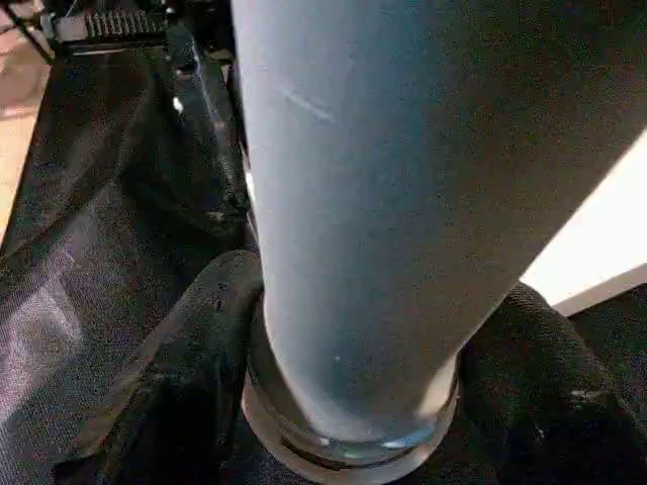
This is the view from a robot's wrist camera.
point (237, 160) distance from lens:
7.3 in
